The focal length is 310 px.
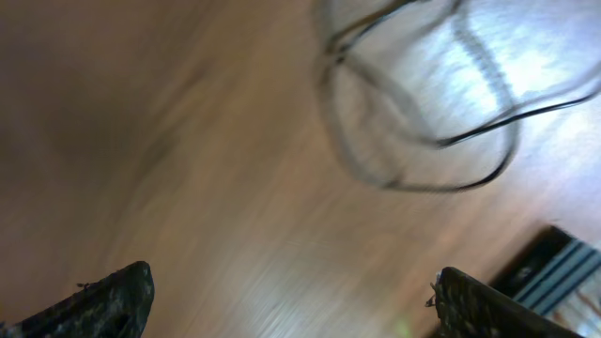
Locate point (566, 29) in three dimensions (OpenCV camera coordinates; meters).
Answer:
(0.178, -0.092, 0.200)

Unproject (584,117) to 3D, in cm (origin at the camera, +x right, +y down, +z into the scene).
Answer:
(22.0, -3.9, 23.2)

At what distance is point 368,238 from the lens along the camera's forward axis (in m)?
0.249

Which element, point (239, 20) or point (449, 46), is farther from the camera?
point (449, 46)

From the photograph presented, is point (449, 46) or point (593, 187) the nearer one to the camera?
point (449, 46)

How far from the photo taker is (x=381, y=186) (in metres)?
0.229

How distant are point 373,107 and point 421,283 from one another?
0.587 feet

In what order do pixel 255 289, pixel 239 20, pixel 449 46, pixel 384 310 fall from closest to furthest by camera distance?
pixel 239 20, pixel 449 46, pixel 255 289, pixel 384 310

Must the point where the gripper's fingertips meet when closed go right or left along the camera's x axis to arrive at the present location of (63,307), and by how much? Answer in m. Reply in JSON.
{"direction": "left", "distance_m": 0.050}

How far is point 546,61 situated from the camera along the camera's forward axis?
20.7cm

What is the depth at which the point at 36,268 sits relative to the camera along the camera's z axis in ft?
0.704

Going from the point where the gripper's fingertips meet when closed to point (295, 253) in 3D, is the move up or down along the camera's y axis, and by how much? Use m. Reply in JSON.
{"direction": "down", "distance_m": 0.034}

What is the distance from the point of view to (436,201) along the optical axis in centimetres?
24.3

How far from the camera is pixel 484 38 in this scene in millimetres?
194

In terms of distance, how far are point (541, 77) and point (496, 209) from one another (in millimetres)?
109

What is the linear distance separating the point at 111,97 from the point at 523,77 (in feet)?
0.880

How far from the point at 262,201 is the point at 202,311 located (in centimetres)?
11.7

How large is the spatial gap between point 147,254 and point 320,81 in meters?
0.175

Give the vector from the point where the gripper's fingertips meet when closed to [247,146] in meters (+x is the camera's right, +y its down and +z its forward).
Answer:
(-0.033, -0.049, 0.105)

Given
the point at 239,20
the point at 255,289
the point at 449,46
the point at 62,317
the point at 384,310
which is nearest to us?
the point at 62,317

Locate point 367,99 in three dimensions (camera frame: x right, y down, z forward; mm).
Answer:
(46, -45, 199)

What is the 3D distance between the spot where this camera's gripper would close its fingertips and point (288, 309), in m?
0.197

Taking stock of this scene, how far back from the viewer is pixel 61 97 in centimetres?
17.2

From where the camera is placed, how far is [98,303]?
6.9 cm

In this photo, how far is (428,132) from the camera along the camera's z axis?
0.216m

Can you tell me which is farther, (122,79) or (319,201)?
(319,201)

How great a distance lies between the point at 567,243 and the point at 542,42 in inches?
7.08
